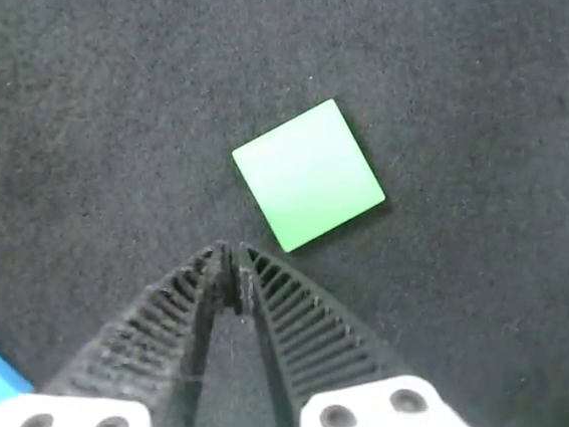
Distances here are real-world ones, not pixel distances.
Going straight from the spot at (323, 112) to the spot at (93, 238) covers 8.2 cm.
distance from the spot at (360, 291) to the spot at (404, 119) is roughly 5.8 cm
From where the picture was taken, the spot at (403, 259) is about 14.9 cm away.
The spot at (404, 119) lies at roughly 14.9 cm from the camera.
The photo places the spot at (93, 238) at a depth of 14.3 cm.
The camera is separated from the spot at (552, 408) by 15.2 cm.
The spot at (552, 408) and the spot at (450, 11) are 13.3 cm apart.
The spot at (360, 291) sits 14.8 cm from the camera.
